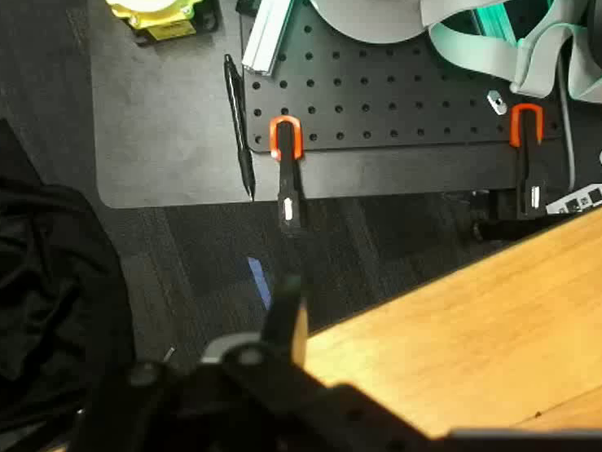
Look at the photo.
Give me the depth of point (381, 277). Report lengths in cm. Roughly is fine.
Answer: 145 centimeters
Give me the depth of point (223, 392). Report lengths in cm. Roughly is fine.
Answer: 11 centimeters
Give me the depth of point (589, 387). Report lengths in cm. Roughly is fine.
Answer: 50 centimeters
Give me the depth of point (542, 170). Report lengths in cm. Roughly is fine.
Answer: 51 centimeters
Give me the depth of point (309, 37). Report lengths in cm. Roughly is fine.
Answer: 53 centimeters
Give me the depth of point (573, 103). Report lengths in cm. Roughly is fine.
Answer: 52 centimeters
